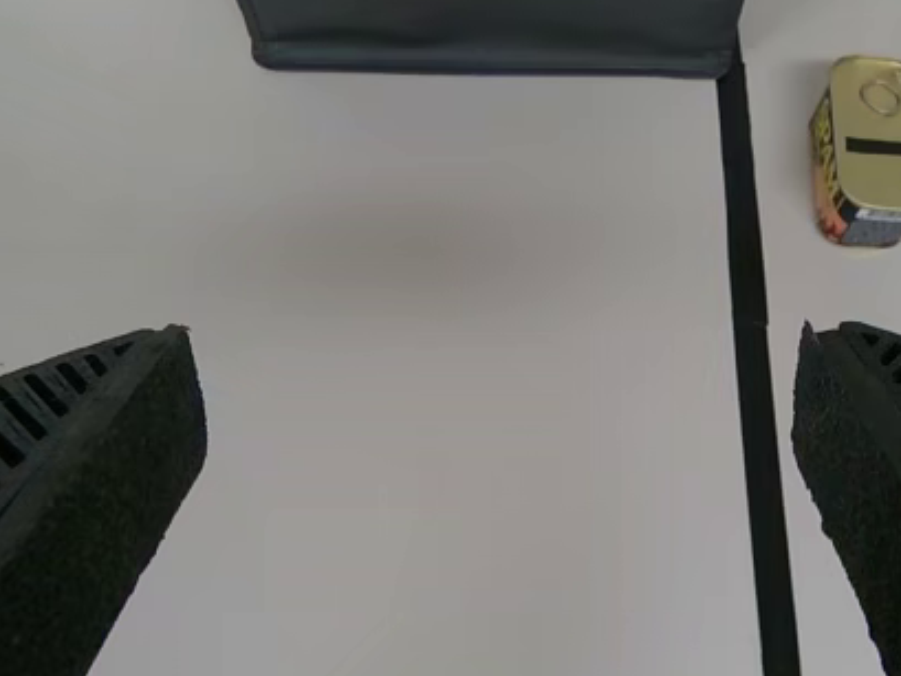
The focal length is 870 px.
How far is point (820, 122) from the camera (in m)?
0.502
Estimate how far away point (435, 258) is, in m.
0.488
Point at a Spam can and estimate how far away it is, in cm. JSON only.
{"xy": [871, 128], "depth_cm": 47.5}
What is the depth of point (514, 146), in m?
0.521
